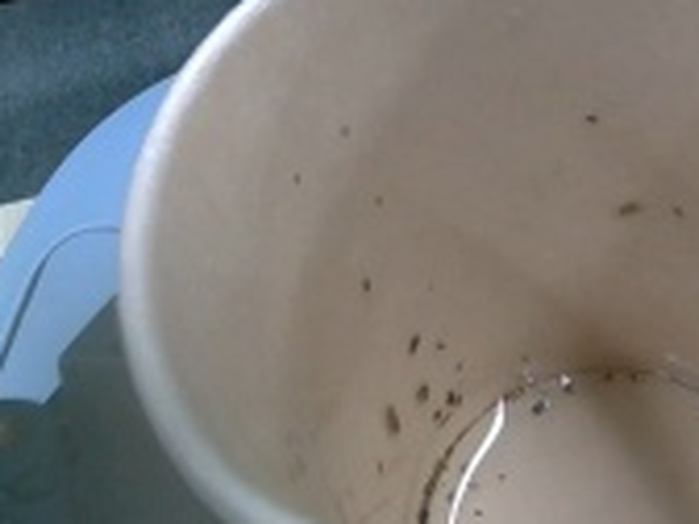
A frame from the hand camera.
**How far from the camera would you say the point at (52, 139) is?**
about 147cm

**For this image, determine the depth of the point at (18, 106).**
about 151cm

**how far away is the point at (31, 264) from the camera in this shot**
about 19cm

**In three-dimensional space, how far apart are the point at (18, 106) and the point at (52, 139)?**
about 10cm

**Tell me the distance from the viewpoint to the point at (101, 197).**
about 20cm

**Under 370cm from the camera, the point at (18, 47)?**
yes

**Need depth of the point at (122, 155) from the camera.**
about 20cm

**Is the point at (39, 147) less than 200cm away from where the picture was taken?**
yes

